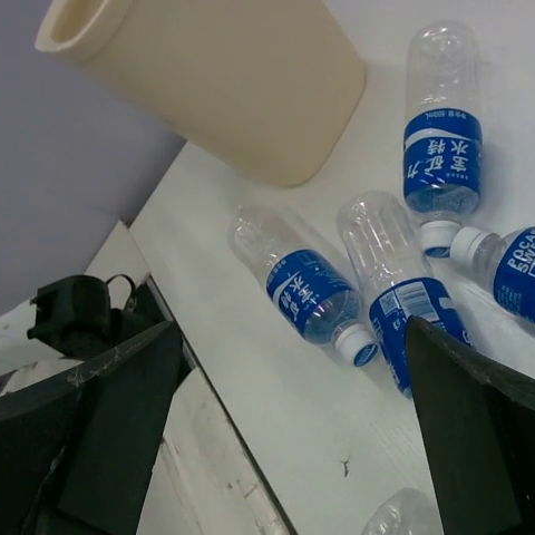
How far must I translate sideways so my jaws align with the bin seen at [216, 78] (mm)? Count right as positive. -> -73
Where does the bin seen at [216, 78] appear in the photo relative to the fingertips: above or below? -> above
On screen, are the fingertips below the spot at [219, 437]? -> no
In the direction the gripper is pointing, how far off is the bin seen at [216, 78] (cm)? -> 29.5
